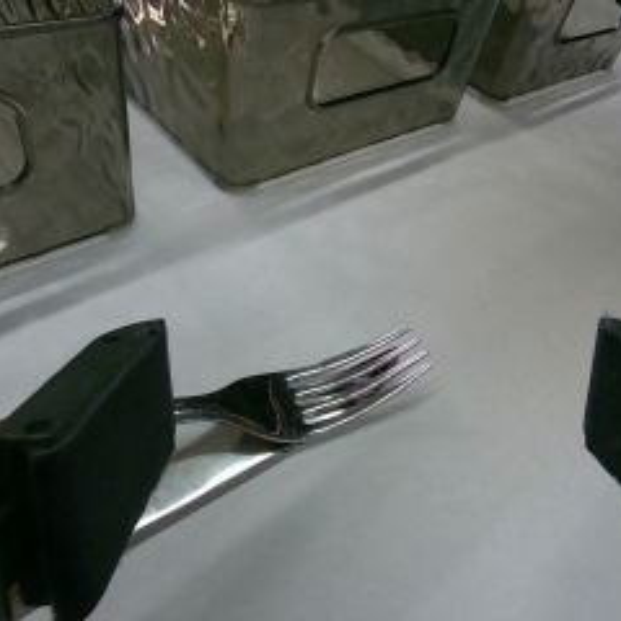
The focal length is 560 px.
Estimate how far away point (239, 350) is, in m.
0.180
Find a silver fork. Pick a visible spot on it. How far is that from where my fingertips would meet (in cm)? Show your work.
Where the fingertips would meet: at (383, 348), depth ≈ 11.4 cm
Silver fork: at (285, 407), depth ≈ 16.3 cm
Forward = object depth - fingertip depth = 16.3 - 11.4 = 4.9 cm
Right of the fingertips ≈ -2.4 cm
Down from the fingertips ≈ 2.0 cm
Total distance = √(forward² + right² + down²) = √(4.9² + (-2.4)² + 2.0²) = 5.8 cm
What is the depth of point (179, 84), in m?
0.222
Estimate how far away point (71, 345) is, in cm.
17.0
